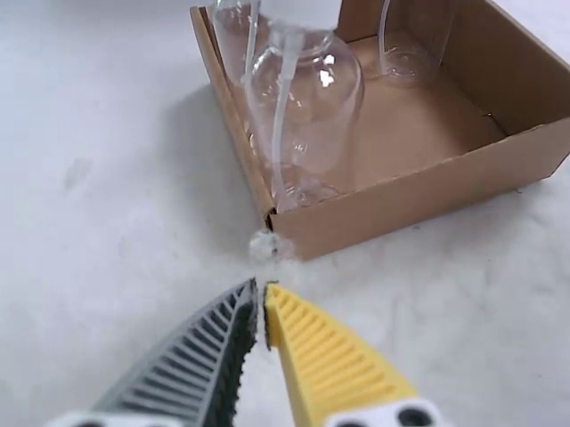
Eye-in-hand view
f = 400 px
Give the depth of the spot at pixel (x=518, y=197) relative to the camera.
1. 74.0 centimetres
2. 21.0 centimetres
3. 139.1 centimetres
4. 39.4 centimetres
=> 2
How far are the spot at pixel (x=140, y=210) and the spot at pixel (x=518, y=197) from each other?
1. 10.6 centimetres
2. 20.2 centimetres
3. 38.7 centimetres
4. 5.5 centimetres
=> 2
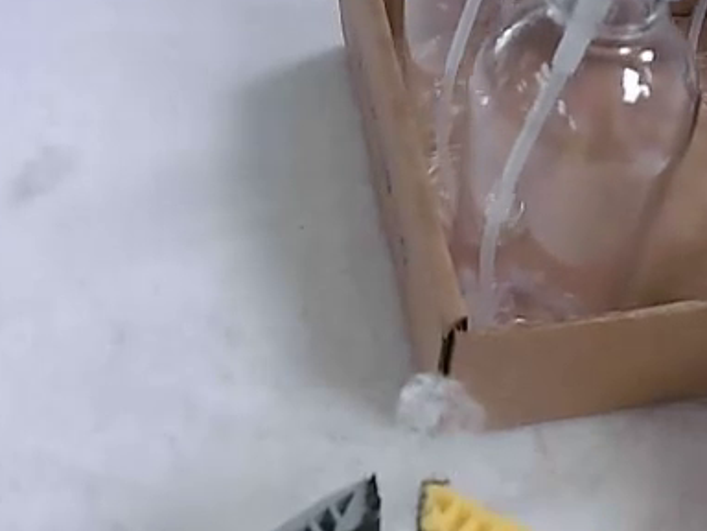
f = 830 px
Give the depth of the spot at pixel (x=120, y=74) relative to the camera.
1. 130.9 centimetres
2. 28.5 centimetres
3. 13.3 centimetres
4. 61.1 centimetres
=> 2
How far are the spot at pixel (x=426, y=253) and the spot at pixel (x=168, y=513) from each other?
1. 8.4 centimetres
2. 11.9 centimetres
=> 1
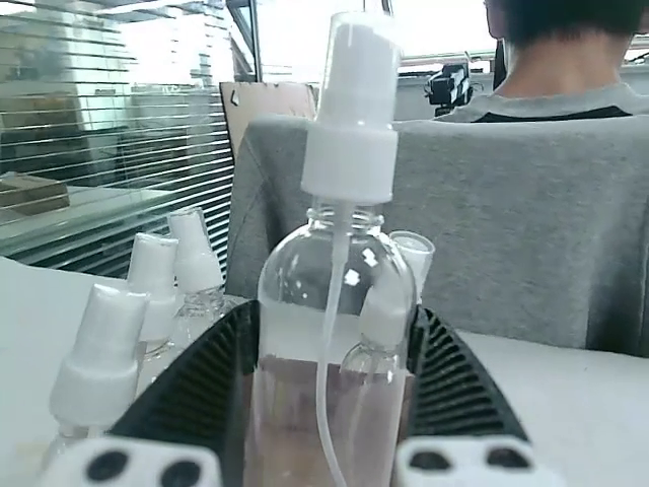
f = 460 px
Give the depth of the spot at pixel (x=561, y=66) relative to the camera.
1. 19.9 centimetres
2. 44.4 centimetres
3. 29.8 centimetres
4. 13.4 centimetres
=> 2
How far are the spot at pixel (x=561, y=66) and the spot at pixel (x=593, y=266) from each other?
1. 21.7 centimetres
2. 11.1 centimetres
3. 5.7 centimetres
4. 42.5 centimetres
=> 1
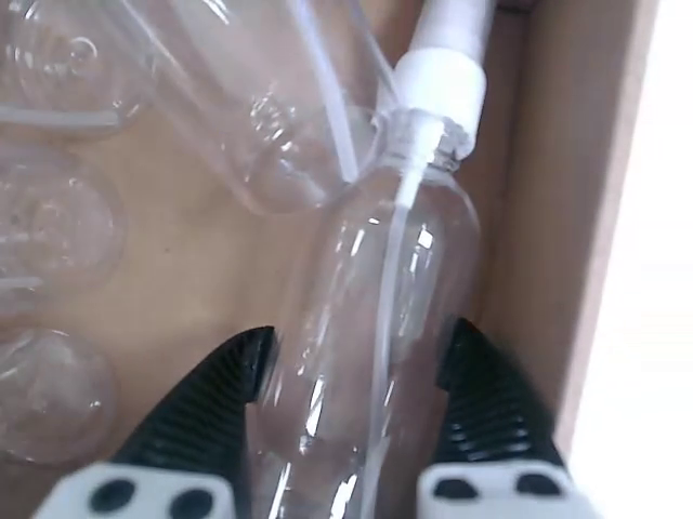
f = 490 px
Give the depth of the spot at pixel (x=416, y=227) relative to the camera.
1. 7.1 centimetres
2. 12.2 centimetres
=> 2
How far are the spot at pixel (x=236, y=456) and the spot at pixel (x=25, y=22) from each other?
1. 7.1 centimetres
2. 13.0 centimetres
3. 3.9 centimetres
=> 2
